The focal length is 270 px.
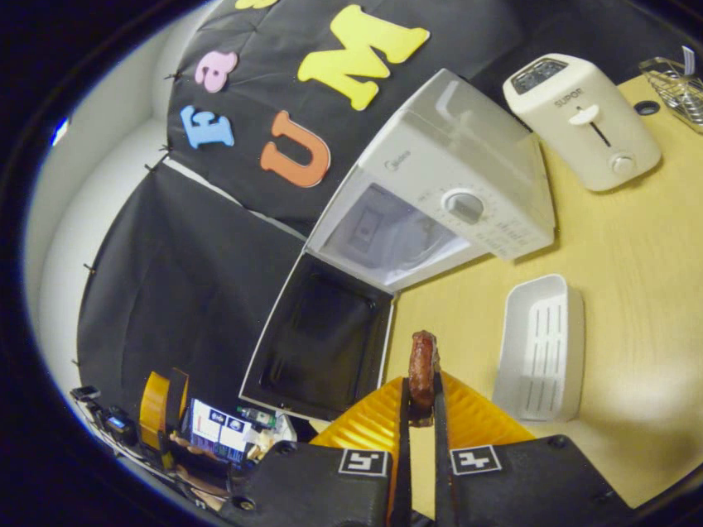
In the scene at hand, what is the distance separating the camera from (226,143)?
0.921 meters

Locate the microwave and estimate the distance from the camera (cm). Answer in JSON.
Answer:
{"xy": [449, 190], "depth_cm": 24.9}

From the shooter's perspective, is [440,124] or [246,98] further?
[246,98]

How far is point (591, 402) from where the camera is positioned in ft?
0.408

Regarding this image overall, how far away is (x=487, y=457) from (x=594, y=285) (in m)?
0.252

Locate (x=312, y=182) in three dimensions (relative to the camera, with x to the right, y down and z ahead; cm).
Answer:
(-15.8, -34.5, 96.5)

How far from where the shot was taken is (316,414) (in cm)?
37.0

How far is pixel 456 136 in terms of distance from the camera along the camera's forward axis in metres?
0.222

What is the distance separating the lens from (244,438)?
846 millimetres

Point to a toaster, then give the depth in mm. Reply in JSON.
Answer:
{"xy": [583, 121], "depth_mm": 150}

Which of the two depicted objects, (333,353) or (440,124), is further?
(333,353)

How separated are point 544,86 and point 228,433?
58.09 inches

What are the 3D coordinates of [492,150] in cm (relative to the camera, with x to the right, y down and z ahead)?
(15.0, -14.7, 24.3)

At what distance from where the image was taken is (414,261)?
0.516 m

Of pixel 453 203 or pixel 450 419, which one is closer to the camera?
pixel 450 419

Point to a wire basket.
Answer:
(681, 93)

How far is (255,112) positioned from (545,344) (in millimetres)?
1059

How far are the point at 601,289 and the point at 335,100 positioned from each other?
2.650 feet

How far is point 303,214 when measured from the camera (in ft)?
3.690

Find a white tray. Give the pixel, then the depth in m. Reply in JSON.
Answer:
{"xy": [541, 347], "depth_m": 0.198}

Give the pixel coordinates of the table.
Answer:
(689,241)

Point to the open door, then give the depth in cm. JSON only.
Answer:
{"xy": [325, 340], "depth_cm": 46.4}

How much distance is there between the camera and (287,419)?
0.892 meters
